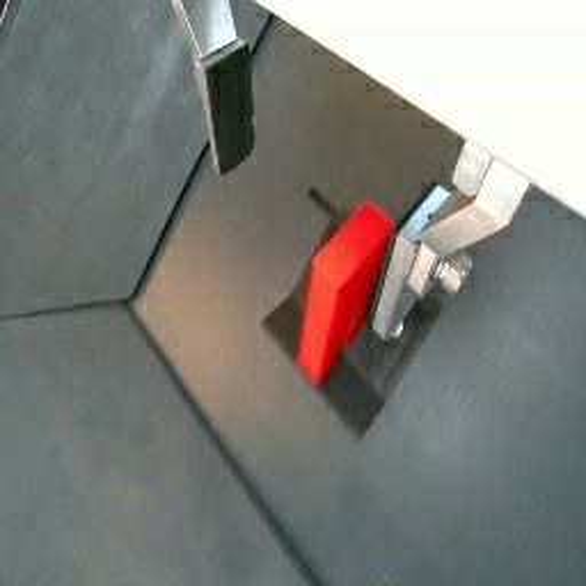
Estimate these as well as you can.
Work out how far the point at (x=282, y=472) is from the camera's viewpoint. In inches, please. Roughly 14.3 inches.
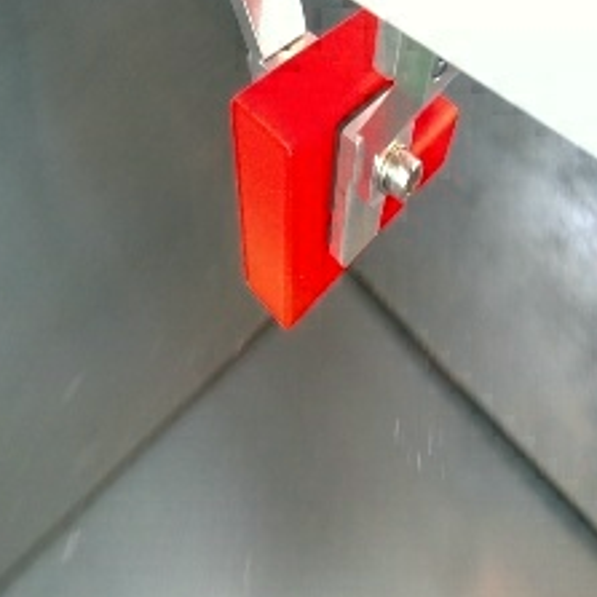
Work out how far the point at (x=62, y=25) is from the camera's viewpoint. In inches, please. Roughly 8.8 inches.
